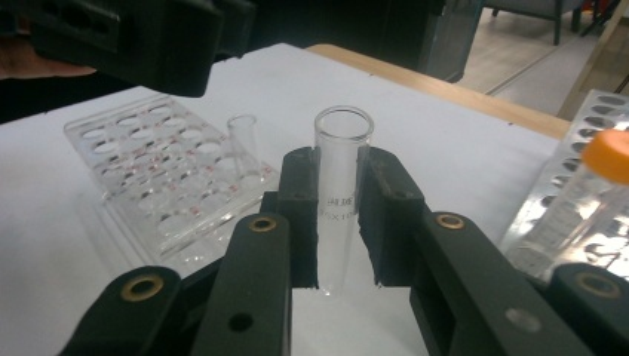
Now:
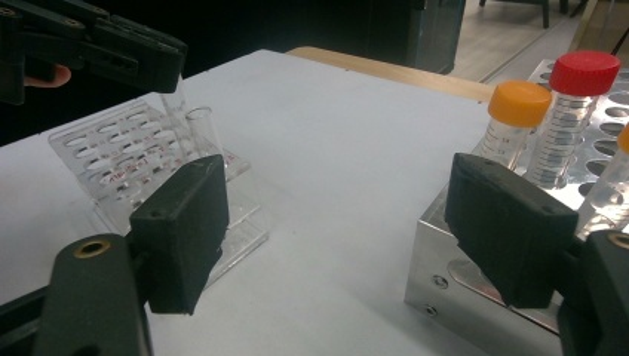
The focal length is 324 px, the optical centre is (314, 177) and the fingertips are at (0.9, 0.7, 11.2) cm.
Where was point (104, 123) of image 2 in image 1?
[124, 115]
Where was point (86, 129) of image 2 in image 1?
[105, 120]
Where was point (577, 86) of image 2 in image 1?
out of view
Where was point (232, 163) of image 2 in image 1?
[268, 178]
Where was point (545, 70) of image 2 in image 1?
[596, 102]
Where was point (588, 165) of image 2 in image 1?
out of view
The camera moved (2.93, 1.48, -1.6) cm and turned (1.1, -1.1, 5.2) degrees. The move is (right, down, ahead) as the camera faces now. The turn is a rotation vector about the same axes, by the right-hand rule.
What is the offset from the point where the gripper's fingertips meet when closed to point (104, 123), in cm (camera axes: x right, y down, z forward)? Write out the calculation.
In image 1: (124, 115)
Lens distortion: small
With the camera's turn undone = (124, 115) rotated by (-1.1, 1.1, -5.2) degrees = (128, 139)
Parallax in x = 128 - 104 = 24 px
Pixels from centre = 128 - 314 = -186 px
Depth = (focal length · move right - pixels from centre · move ahead) / parallax = (324 · 2.93 - (-186) · (-1.6)) / 24 = (949.32 - 297.6) / 24 = 651.72 / 24 = 27.2 cm
Right of the camera ≈ -17.8 cm
Down from the camera ≈ -4.6 cm
Offset = (right, down, depth) - fingertips = (-17.8, -4.6, 27.2) - (0.9, 0.7, 11.2) = (-18.7, -5.3, 16.0) cm
Is that point where the fingertips would close? no
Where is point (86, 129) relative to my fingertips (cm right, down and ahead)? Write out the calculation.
In image 1: (105, 120)
Lens distortion: small
With the camera's turn undone = (105, 120) rotated by (-1.1, 1.1, -5.2) degrees = (110, 146)
Parallax in x = 110 - 86 = 24 px
Pixels from centre = 110 - 314 = -204 px
Depth = (focal length · move right - pixels from centre · move ahead) / parallax = (324 · 2.93 - (-204) · (-1.6)) / 24 = (949.32 - 326.4) / 24 = 622.92 / 24 = 26.0 cm
Right of the camera ≈ -18.5 cm
Down from the camera ≈ -3.9 cm
Offset = (right, down, depth) - fingertips = (-18.5, -3.9, 26.0) - (0.9, 0.7, 11.2) = (-19.4, -4.6, 14.8) cm
Is that point where the fingertips would close? no
